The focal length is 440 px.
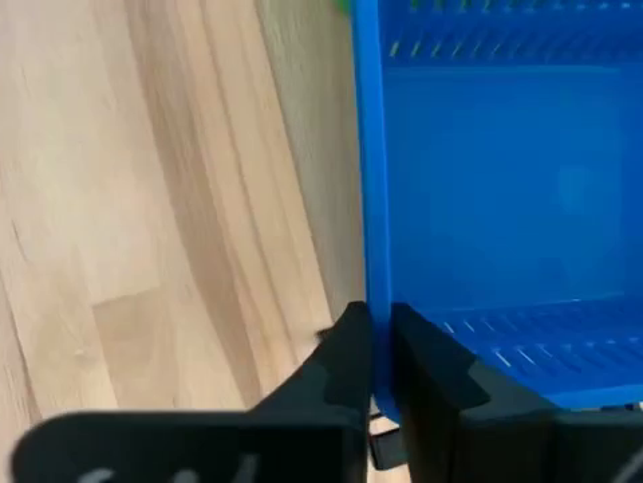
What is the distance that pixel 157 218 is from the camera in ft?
0.98

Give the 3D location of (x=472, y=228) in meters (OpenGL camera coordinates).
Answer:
(0.068, 0.006, -0.194)

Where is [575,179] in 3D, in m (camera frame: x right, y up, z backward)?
(0.120, 0.029, -0.199)

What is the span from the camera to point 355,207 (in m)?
0.31

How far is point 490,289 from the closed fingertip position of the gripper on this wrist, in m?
0.11

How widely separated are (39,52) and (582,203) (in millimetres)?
336

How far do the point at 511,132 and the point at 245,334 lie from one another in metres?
0.21

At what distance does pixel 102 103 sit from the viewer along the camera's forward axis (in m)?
0.29

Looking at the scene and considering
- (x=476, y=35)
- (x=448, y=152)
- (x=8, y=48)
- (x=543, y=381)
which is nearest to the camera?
(x=543, y=381)

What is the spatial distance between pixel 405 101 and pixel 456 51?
2.9 centimetres

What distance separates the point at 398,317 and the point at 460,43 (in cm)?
13.3

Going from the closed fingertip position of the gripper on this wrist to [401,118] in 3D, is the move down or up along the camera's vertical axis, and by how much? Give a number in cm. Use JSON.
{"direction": "up", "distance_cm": 7.3}

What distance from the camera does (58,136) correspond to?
0.958 ft

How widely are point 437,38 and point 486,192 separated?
69 mm

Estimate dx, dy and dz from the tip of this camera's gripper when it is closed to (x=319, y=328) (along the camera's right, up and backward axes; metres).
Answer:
(-0.017, -0.042, -0.202)

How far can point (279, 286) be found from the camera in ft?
1.01

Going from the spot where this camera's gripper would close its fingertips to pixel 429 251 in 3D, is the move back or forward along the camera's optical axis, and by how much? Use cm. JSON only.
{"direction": "forward", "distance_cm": 8.4}

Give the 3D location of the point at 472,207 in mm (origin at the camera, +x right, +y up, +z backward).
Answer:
(68, 15, -194)

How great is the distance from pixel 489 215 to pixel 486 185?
1.3cm

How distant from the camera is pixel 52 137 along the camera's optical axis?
29.2 cm

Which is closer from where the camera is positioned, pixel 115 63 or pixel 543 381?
pixel 543 381

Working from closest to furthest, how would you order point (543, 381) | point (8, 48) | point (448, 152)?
1. point (543, 381)
2. point (448, 152)
3. point (8, 48)

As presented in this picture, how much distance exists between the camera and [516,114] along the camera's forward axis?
0.19 meters

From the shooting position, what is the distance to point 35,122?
11.44 inches

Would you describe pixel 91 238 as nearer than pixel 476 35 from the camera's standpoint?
No

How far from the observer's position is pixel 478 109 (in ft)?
0.63

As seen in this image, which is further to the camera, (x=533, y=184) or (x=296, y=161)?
(x=296, y=161)
